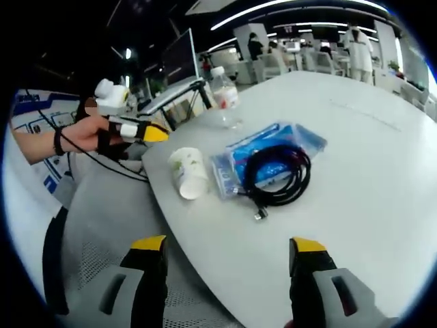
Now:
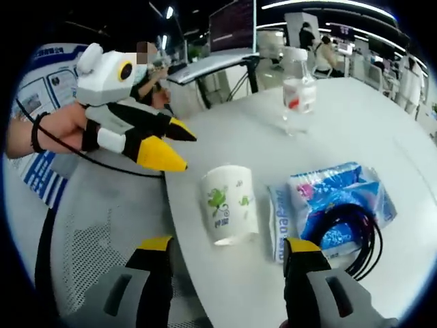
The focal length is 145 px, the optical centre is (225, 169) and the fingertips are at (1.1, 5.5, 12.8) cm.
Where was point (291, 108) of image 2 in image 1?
[223, 108]
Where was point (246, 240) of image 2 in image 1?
[205, 192]
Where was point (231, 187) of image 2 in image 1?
[184, 158]
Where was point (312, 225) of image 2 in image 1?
[244, 166]
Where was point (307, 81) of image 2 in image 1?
[226, 86]
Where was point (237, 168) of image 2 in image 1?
[188, 148]
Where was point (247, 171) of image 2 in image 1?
[195, 149]
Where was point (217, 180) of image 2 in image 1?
[176, 157]
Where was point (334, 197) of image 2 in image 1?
[256, 146]
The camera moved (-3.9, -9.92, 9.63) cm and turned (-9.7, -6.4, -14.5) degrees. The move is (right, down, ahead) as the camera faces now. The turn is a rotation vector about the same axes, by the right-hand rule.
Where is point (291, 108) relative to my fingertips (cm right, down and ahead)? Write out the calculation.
Match in image 1: (223, 108)
Lens distortion: too large to triangulate
Depth ≈ 22.5 cm
Right of the camera ≈ 11.9 cm
Down from the camera ≈ -11.1 cm
Offset = (right, down, depth) - fingertips = (11.9, -11.1, 22.5) - (1.1, 5.5, 12.8) = (10.8, -16.6, 9.7) cm
Would closing now pinch that exact spot? no
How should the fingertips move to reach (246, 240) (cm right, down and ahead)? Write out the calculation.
Match in image 1: (205, 192)
Lens distortion: too large to triangulate
Depth ≈ 17.0 cm
Right of the camera ≈ 2.8 cm
Down from the camera ≈ 9.2 cm
Offset = (right, down, depth) - fingertips = (2.8, 9.2, 17.0) - (1.1, 5.5, 12.8) = (1.7, 3.7, 4.2) cm
Would closing now pinch that exact spot? no
